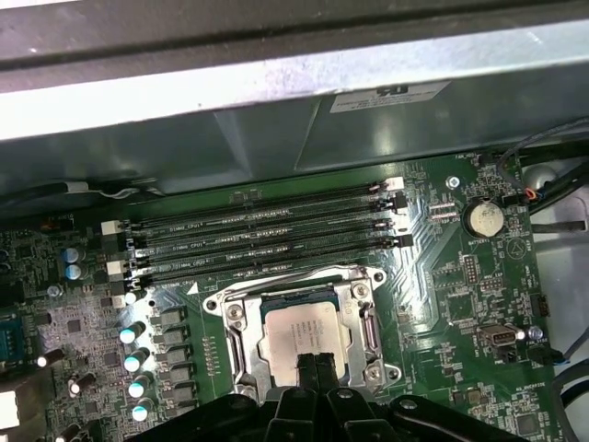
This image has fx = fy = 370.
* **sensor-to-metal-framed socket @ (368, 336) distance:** 7.9 inches
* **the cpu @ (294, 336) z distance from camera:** 7.8 inches
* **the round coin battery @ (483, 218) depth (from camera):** 8.2 inches
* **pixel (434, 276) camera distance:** 8.3 inches
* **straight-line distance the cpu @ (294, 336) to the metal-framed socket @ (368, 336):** 1.6 inches
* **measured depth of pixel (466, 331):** 8.3 inches
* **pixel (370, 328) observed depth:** 7.9 inches
